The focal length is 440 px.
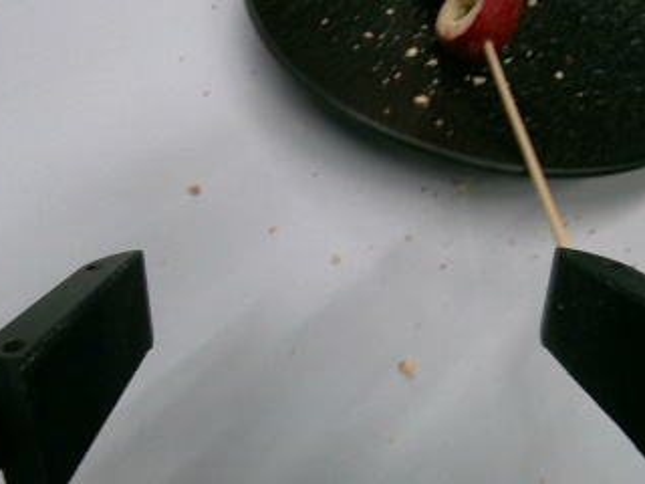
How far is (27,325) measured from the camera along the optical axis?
2.44 inches

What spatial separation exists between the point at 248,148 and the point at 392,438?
0.364 ft

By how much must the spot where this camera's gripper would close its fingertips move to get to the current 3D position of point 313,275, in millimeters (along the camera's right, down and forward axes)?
(-7, 3, 29)

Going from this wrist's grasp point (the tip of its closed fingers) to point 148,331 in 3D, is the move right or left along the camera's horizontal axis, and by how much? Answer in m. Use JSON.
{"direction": "left", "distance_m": 0.041}

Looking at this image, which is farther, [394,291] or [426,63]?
[426,63]

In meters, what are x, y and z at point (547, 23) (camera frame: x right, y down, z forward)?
(0.102, -0.100, 0.204)

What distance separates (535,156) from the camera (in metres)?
0.15

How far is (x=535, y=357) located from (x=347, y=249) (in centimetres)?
6.7

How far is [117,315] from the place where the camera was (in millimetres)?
78

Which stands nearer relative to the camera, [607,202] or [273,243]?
[273,243]

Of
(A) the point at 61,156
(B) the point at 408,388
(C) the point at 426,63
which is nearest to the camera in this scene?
(B) the point at 408,388

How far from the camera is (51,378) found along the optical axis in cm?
6.0

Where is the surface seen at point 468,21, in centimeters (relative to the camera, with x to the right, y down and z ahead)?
(5.6, -8.5, 17.1)

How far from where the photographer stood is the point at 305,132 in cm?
17.2

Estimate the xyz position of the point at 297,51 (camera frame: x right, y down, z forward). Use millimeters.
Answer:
(-10, -71, 163)

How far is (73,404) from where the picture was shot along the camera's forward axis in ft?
0.21

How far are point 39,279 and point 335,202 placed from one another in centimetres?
10.1

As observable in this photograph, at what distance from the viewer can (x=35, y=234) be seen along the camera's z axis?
140mm

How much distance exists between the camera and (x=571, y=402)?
132mm

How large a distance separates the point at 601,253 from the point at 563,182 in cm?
3.1

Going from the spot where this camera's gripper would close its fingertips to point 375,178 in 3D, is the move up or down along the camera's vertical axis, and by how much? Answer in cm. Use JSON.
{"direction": "up", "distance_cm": 3.1}

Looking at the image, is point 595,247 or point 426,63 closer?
point 595,247

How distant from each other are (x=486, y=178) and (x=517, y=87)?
43 millimetres

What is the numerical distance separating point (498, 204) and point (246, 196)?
0.09m

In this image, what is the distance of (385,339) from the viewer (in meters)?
0.14

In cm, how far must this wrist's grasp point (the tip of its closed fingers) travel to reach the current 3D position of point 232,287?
4.1

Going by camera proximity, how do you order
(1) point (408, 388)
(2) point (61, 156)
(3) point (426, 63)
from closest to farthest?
(1) point (408, 388)
(2) point (61, 156)
(3) point (426, 63)
